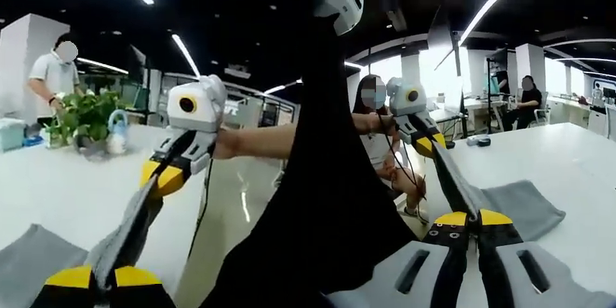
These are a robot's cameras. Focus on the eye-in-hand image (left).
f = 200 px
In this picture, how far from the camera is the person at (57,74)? Looking through the camera, the person at (57,74) is about 149.1 centimetres away.
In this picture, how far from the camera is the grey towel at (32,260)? Looking through the camera, the grey towel at (32,260) is about 25.2 centimetres away.
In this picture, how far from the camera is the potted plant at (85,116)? Looking through the camera, the potted plant at (85,116) is about 83.5 centimetres away.
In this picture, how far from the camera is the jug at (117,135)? Looking through the camera, the jug at (117,135) is about 89.8 centimetres away.
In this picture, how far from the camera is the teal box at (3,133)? Looking through the camera, the teal box at (3,133) is about 72.4 centimetres away.
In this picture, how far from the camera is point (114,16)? Looking through the camera, point (114,16) is about 314.2 centimetres away.
